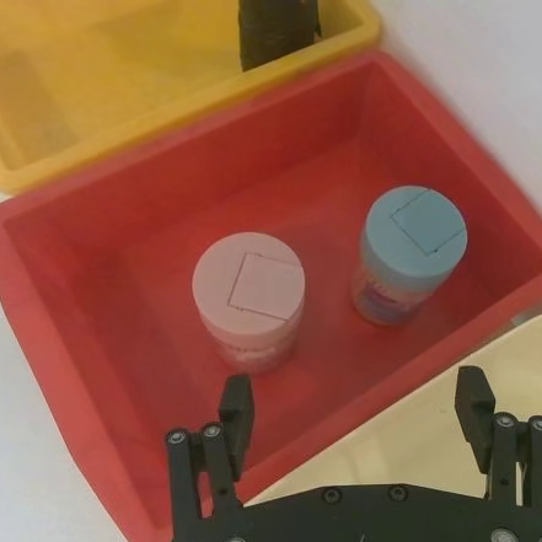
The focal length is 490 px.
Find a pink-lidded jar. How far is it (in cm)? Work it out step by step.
Pixel: (250, 277)
Edges: (196, 302), (302, 302)
Apparent size = 302 - 196 = 106 px
Real size ≈ 4.5 cm
Distance = focal length × real size / apparent size = 490 × 4.5 / 106 = 20.8 cm
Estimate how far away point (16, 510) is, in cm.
24.4
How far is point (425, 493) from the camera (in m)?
0.111
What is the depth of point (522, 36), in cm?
23.3
